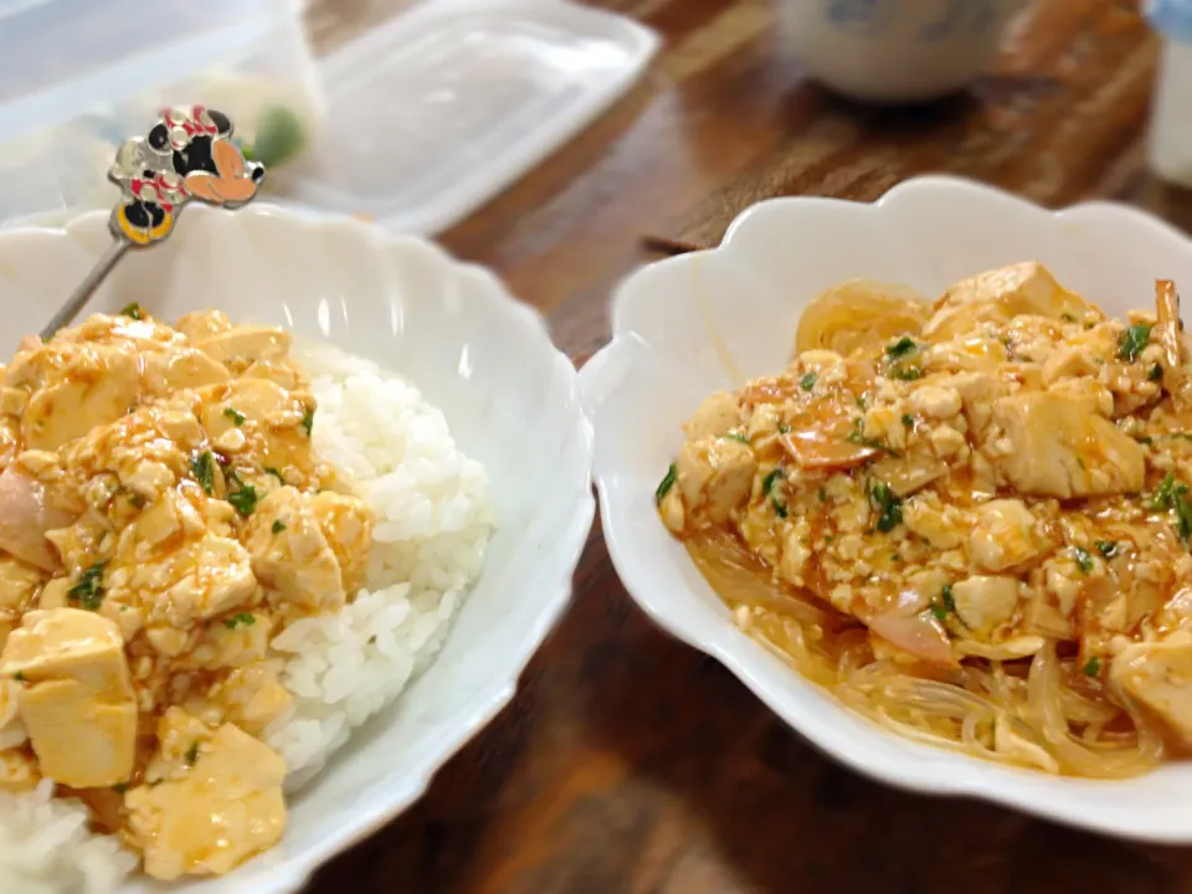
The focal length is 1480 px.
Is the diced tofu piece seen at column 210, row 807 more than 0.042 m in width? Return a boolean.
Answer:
False
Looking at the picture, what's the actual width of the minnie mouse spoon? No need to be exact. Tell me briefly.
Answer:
The width of the minnie mouse spoon is 0.03 m.
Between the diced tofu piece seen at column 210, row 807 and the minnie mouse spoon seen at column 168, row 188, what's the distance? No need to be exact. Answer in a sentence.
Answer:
As the crow flies, the diced tofu piece seen at column 210, row 807 to the minnie mouse spoon seen at column 168, row 188 is 0.14 m.
